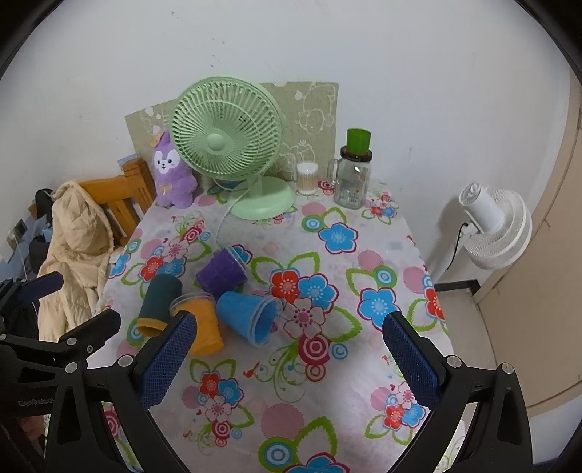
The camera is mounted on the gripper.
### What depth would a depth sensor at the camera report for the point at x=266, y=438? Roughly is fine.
22 centimetres

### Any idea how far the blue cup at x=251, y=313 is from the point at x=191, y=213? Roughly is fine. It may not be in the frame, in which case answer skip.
38 centimetres

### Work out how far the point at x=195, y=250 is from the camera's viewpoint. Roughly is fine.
46 centimetres

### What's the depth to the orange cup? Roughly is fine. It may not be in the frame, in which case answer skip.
29 centimetres

